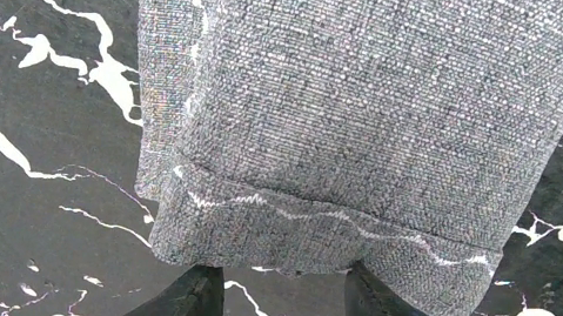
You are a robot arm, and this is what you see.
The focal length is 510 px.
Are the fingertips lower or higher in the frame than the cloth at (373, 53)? In the frame, the fingertips appear lower than the cloth at (373, 53).
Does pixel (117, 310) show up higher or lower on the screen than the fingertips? In the shot, pixel (117, 310) appears lower than the fingertips.
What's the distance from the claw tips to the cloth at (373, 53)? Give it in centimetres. Estimated at 6.7 centimetres.
